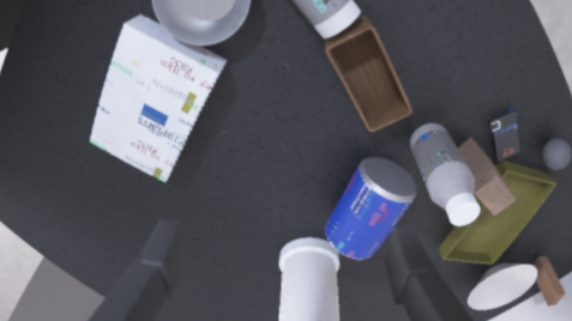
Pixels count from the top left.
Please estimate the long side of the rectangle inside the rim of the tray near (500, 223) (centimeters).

17

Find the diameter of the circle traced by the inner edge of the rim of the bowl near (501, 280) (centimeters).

14

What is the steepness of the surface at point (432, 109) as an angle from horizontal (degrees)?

0

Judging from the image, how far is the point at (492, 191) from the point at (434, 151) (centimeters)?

8

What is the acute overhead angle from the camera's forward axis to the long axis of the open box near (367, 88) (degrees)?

35

